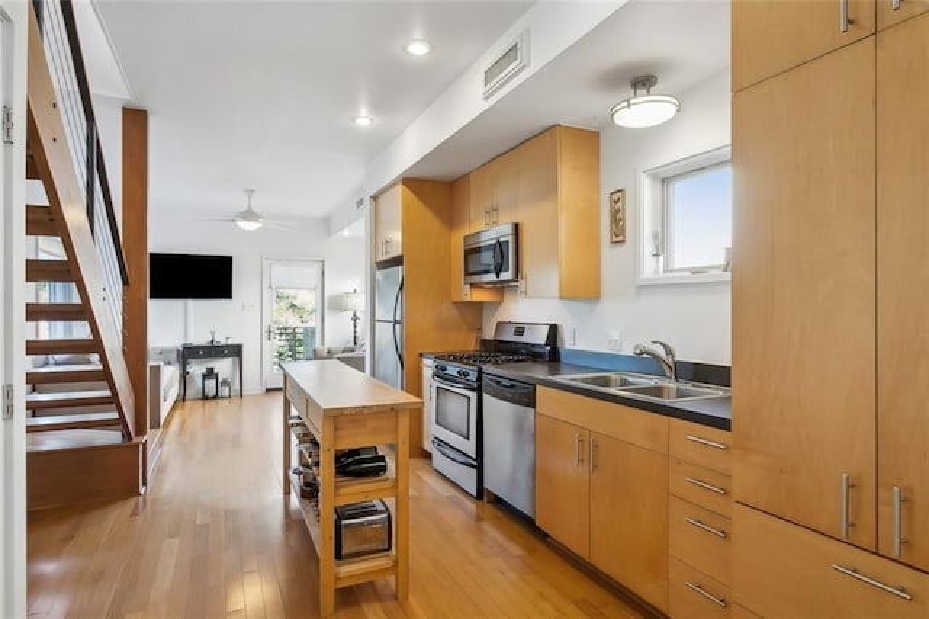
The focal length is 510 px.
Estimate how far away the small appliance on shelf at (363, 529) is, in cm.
230.7
